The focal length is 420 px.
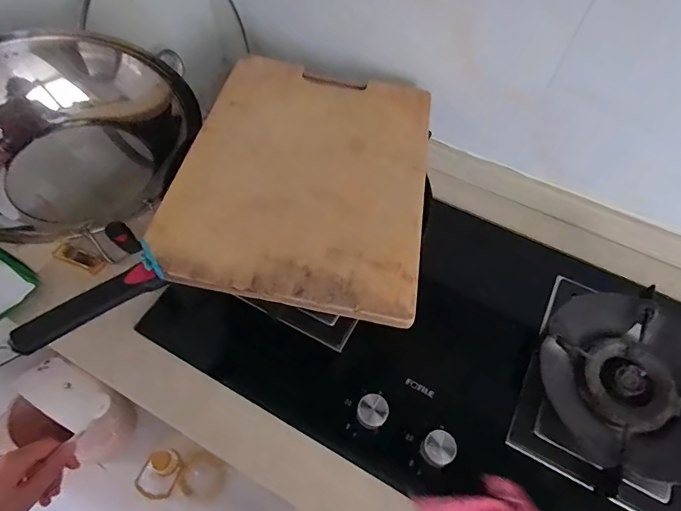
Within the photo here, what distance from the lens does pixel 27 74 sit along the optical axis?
1.521ft

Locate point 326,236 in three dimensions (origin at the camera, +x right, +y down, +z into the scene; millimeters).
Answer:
(-16, -22, 492)

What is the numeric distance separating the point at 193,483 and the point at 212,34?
42.92 inches

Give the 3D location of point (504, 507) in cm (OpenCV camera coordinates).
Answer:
(18.8, 28.7, 48.4)

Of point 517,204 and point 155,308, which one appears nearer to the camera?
point 155,308

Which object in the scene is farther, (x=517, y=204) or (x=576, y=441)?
(x=517, y=204)

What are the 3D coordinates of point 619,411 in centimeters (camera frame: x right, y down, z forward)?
(34.8, 19.4, 52.8)

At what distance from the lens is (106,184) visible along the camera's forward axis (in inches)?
27.82

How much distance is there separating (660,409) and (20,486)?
0.72 metres

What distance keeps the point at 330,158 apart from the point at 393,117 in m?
0.12

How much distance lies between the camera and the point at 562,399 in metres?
0.54

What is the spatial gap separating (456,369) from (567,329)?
157mm

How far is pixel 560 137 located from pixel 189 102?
66.2cm

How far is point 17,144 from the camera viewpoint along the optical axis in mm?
489

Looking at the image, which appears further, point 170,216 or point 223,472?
point 223,472

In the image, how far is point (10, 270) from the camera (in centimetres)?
59.0

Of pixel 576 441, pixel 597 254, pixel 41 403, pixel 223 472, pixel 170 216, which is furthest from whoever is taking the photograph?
pixel 223 472

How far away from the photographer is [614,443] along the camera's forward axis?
509mm

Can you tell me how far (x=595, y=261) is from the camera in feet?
2.34

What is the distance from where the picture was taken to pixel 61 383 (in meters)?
0.96

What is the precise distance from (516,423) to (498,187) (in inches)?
15.26

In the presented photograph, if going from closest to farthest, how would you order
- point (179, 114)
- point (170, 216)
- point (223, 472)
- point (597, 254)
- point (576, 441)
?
point (170, 216) < point (576, 441) < point (179, 114) < point (597, 254) < point (223, 472)

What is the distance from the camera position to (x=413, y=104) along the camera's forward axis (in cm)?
63.4
